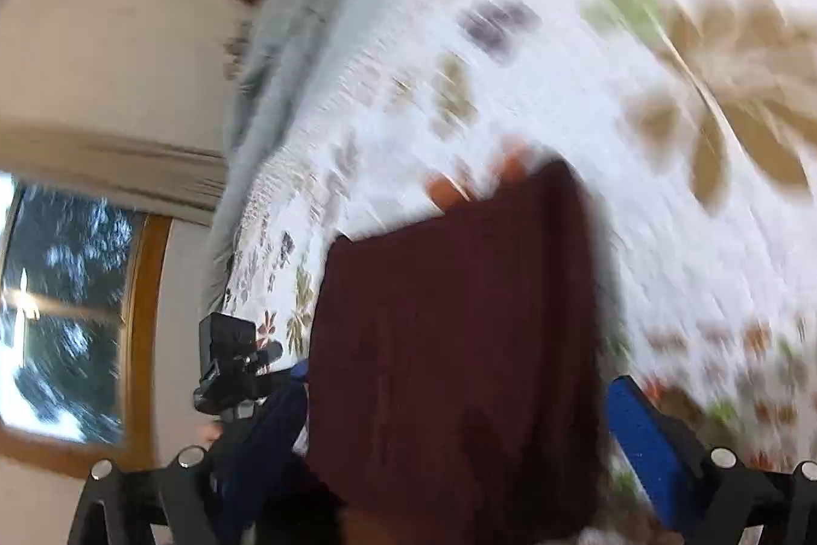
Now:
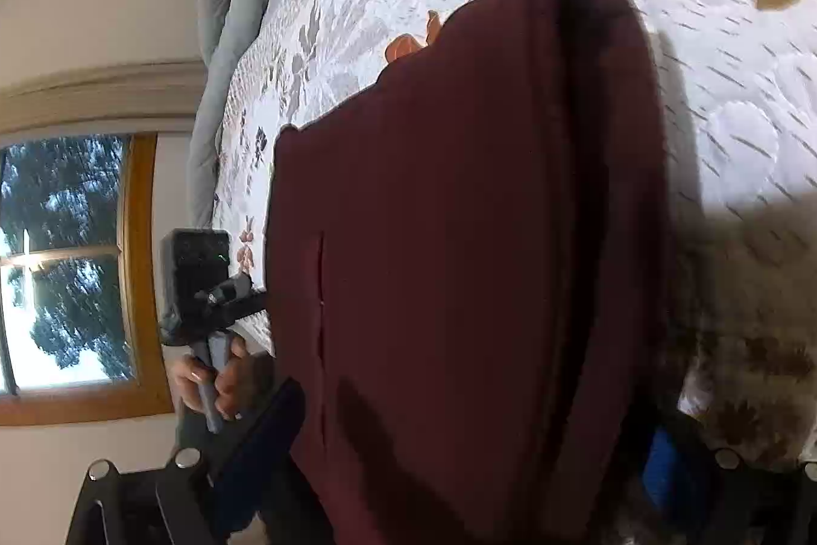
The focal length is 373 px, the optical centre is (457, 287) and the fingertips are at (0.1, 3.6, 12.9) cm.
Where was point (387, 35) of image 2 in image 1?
[429, 176]
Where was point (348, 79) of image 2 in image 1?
[392, 206]
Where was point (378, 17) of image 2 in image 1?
[420, 159]
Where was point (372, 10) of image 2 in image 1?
[414, 151]
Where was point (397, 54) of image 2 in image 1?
[437, 193]
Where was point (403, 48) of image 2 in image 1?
[441, 189]
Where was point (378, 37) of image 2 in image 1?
[420, 175]
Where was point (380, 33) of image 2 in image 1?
[422, 173]
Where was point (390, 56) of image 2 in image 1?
[432, 194]
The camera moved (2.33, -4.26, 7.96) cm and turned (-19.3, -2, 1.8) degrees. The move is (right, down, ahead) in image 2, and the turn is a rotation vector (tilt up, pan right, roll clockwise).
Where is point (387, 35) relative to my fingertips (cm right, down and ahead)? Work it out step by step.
In image 1: (429, 176)
Lens distortion: too large to triangulate
Estimated depth ≈ 19.1 cm
Right of the camera ≈ -4.3 cm
Down from the camera ≈ -15.7 cm
From the fingertips = (right, down, depth) - fingertips = (-4.3, -15.7, 19.1) - (0.1, 3.6, 12.9) = (-4.4, -19.3, 6.2) cm
Between the fingers? no
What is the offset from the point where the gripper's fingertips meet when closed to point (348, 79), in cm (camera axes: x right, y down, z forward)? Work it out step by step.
In image 1: (392, 206)
Lens distortion: too large to triangulate
Estimated depth ≈ 24.7 cm
Right of the camera ≈ -8.4 cm
Down from the camera ≈ -16.0 cm
From the fingertips = (right, down, depth) - fingertips = (-8.4, -16.0, 24.7) - (0.1, 3.6, 12.9) = (-8.5, -19.6, 11.8) cm
Between the fingers? no
